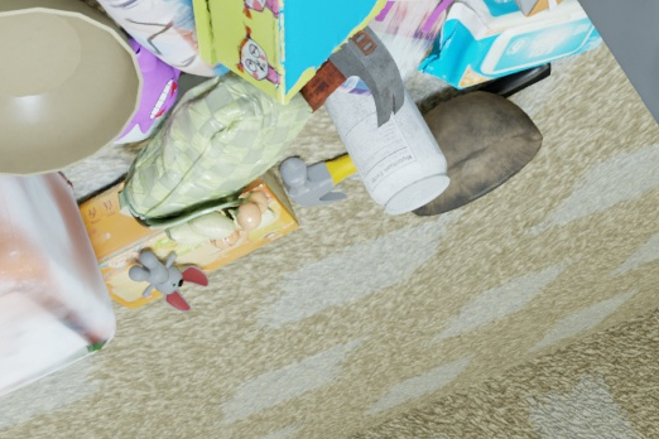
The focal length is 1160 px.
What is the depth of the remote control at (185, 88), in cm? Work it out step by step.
Opposite edges: (118, 144), (198, 76)
True span across the view ≈ 8.9 cm
Span in pixels = √((198 - 118)² + (144 - 76)²) = 105 px
Depth = focal length · true span / span in pixels = 1160 · 8.9 / 105 = 98.3 cm
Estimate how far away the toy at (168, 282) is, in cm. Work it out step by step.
Opposite edges: (129, 269), (189, 308)
True span across the view ≈ 6.8 cm
Span in pixels = √((189 - 129)² + (308 - 269)²) = 72 px
Depth = focal length · true span / span in pixels = 1160 · 6.8 / 72 = 109.6 cm
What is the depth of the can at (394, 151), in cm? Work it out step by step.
Opposite edges: (342, 88), (409, 212)
True span across the view ≈ 13.4 cm
Span in pixels = √((409 - 342)² + (212 - 88)²) = 141 px
Depth = focal length · true span / span in pixels = 1160 · 13.4 / 141 = 110.2 cm
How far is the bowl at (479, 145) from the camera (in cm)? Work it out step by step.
Opposite edges: (430, 131), (541, 132)
True span across the view ≈ 11.8 cm
Span in pixels = √((541 - 430)² + (132 - 131)²) = 111 px
Depth = focal length · true span / span in pixels = 1160 · 11.8 / 111 = 123.3 cm
